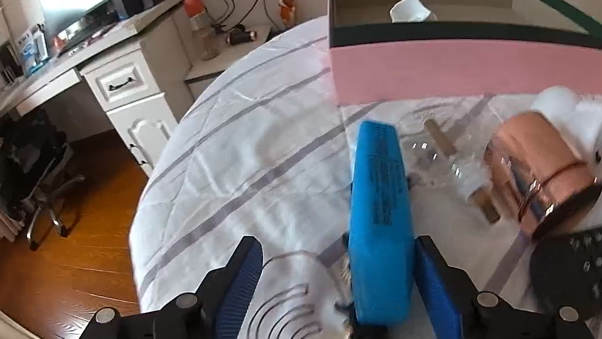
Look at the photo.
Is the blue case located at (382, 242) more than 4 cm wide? nope
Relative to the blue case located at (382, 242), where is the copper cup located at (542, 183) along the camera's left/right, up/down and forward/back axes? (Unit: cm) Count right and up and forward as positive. [7.2, 1.8, 0.7]
